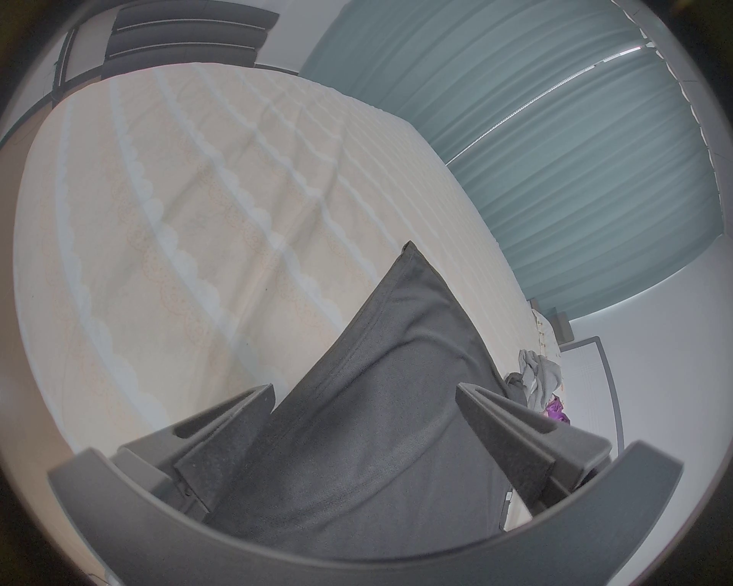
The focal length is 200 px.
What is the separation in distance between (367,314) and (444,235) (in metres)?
0.337

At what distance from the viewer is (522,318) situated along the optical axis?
77.5cm

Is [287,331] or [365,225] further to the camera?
[365,225]

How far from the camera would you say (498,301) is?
1.821 ft

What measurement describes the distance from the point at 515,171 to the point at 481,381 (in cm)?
144.9

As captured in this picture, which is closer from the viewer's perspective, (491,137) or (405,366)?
(405,366)

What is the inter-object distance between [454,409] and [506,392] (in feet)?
0.737

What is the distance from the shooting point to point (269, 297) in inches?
5.72

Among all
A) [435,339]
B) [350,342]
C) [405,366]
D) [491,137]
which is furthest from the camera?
[491,137]

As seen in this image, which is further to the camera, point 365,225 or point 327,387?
point 365,225

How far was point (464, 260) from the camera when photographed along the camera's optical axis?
0.454 metres

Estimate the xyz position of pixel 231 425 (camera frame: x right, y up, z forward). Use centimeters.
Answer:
(-5.0, -4.9, 5.6)

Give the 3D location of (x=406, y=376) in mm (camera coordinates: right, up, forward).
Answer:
(43, -87, 196)

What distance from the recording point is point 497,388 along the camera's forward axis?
33.1 cm

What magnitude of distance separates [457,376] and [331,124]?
19.32 inches

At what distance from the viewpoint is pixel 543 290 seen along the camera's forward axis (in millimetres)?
1343

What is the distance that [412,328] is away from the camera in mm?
225

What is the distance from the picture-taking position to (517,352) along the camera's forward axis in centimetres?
54.3

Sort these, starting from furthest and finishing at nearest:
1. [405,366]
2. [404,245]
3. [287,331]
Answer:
1. [404,245]
2. [405,366]
3. [287,331]

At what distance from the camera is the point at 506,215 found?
3.921 ft

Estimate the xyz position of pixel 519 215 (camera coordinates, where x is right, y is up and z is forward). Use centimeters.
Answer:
(110.7, 55.8, 114.7)

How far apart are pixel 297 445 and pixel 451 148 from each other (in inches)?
63.98

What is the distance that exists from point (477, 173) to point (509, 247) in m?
0.615
